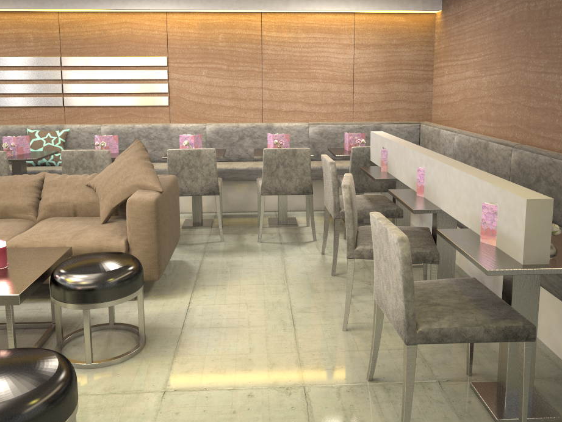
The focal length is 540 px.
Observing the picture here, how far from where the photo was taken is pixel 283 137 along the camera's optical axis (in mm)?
4795

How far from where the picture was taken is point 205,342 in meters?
2.75

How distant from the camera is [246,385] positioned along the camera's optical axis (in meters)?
2.38

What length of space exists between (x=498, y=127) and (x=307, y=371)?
2665 millimetres

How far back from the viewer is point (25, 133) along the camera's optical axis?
5380 mm

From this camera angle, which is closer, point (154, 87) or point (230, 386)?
point (230, 386)

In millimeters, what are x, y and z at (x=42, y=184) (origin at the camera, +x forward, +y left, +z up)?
(3657, 1610, 183)

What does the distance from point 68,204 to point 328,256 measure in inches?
72.3

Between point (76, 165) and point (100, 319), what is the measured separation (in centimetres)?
161

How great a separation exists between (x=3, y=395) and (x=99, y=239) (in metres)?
1.68

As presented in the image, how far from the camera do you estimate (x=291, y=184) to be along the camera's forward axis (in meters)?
4.29

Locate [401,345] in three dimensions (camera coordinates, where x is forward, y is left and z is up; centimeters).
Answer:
(271, -59, -65)

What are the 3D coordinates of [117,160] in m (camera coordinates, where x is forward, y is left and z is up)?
(3.46, 1.05, 0.33)

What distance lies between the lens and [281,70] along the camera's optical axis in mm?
5521

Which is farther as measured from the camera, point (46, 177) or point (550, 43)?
point (46, 177)

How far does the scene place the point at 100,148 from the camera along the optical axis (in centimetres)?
462

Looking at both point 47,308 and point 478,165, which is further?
point 478,165

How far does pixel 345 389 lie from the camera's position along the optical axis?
2344mm

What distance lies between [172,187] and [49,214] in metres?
0.81

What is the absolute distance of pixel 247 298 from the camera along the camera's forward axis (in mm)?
3279

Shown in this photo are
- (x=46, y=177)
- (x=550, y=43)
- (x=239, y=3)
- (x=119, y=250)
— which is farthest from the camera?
(x=239, y=3)

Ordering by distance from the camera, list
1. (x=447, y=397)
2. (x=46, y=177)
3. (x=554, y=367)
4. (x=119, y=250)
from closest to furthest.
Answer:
(x=447, y=397) → (x=554, y=367) → (x=119, y=250) → (x=46, y=177)

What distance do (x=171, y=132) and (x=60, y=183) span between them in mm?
2001
